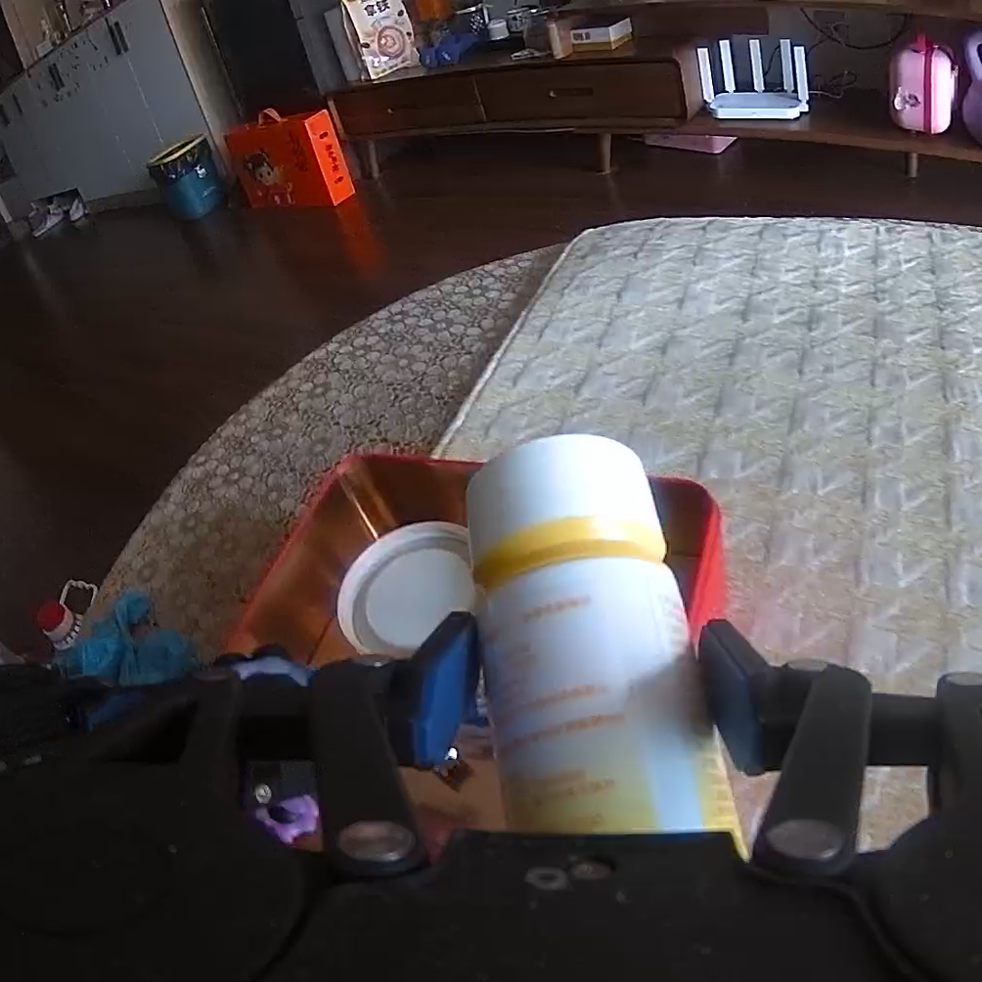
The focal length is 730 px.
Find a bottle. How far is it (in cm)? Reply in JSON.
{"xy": [605, 740], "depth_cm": 10.8}
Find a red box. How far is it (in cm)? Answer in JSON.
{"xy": [366, 497], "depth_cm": 34.6}
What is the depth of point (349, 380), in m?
0.504
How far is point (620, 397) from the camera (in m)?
0.427
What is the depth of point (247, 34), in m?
1.890
